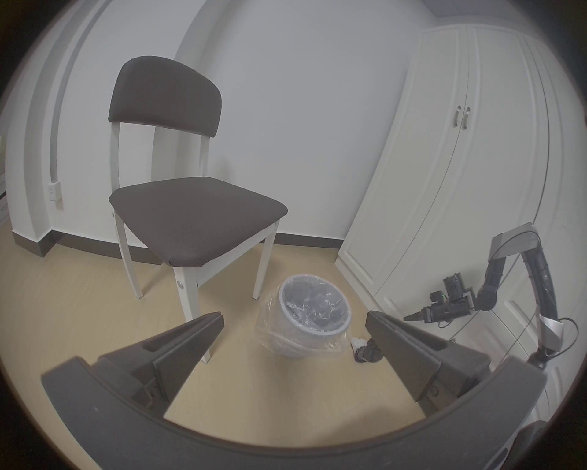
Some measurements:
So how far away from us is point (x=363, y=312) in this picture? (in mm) 769 mm from the camera.
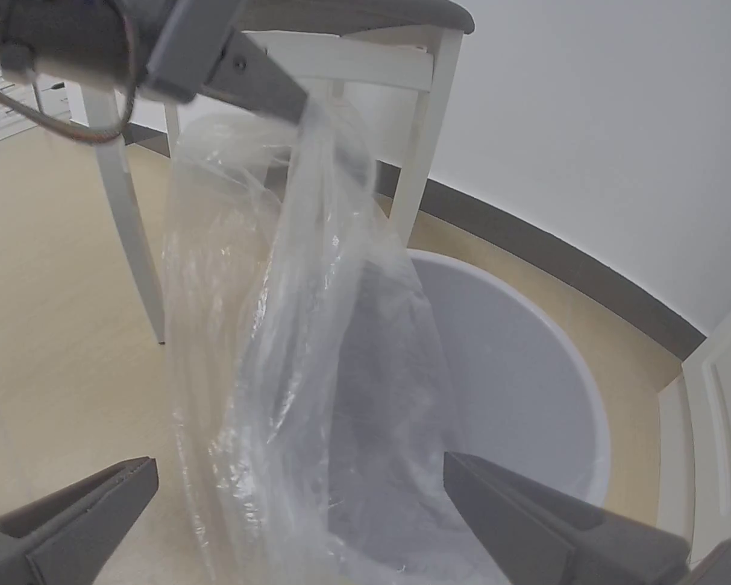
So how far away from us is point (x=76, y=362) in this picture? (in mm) 327 mm from the camera.
